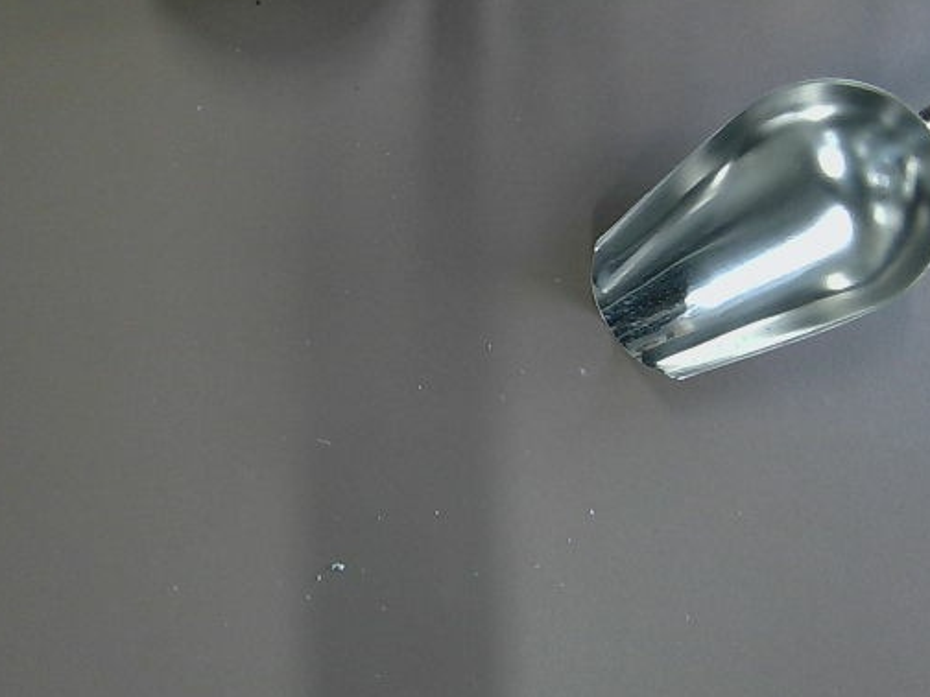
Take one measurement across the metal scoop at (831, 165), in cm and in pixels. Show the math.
True size ≈ 9.4 cm
Edges: (801, 84), (883, 301)
Apparent size = √((883 - 801)² + (301 - 84)²) = 232 px
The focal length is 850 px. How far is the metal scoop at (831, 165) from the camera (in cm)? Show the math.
Distance = focal length × true size / apparent size = 850 × 9.4 / 232 = 34.4 cm
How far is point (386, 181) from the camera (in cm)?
40.0
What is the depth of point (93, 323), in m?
0.411
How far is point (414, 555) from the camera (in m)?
0.389
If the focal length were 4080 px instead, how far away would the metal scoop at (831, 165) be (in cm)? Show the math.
Distance = focal length × true size / apparent size = 4080 × 9.4 / 232 = 165.3 cm
